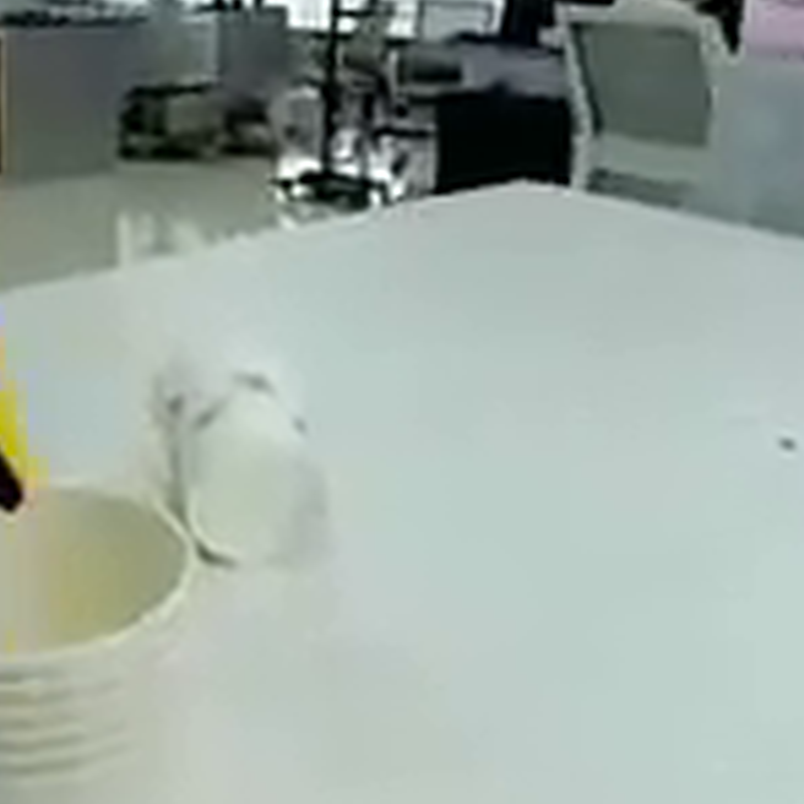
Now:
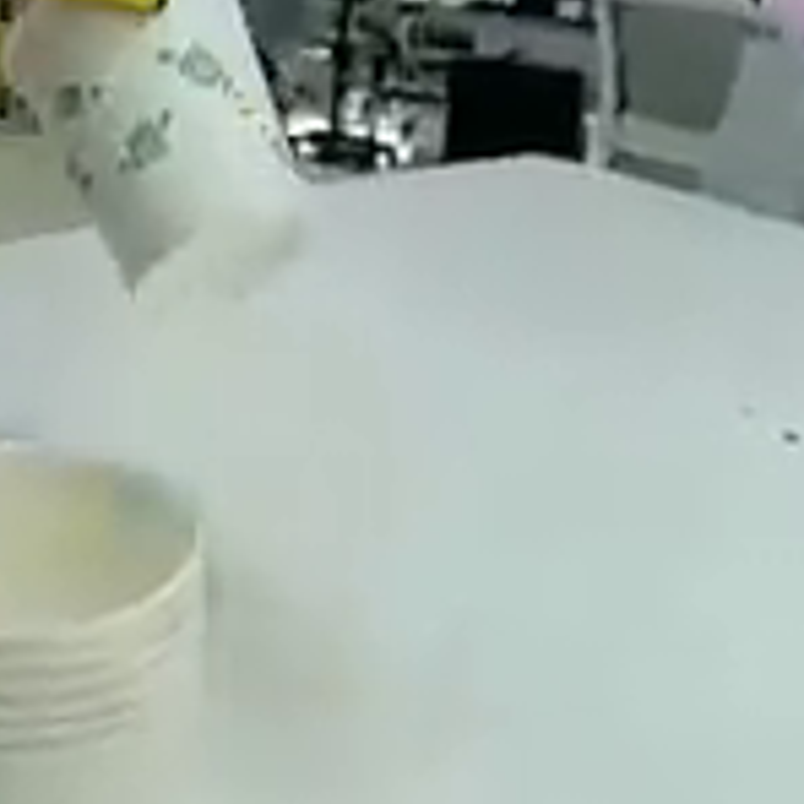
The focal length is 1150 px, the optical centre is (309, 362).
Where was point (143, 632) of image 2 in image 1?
[143, 654]
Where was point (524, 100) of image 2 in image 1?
[513, 129]
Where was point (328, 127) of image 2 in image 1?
[319, 167]
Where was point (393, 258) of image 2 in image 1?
[389, 289]
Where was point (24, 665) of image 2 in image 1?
[25, 691]
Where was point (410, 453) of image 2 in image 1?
[407, 477]
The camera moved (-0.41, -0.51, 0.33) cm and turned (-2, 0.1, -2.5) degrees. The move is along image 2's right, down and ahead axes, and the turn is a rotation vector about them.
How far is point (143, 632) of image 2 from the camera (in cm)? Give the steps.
Same point in image 1: (143, 654)
Lens distortion: too large to triangulate
Estimated depth ~ 20.0 cm
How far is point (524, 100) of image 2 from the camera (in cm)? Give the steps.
Same point in image 1: (513, 129)
Lens distortion: too large to triangulate
Estimated depth ~ 398.8 cm
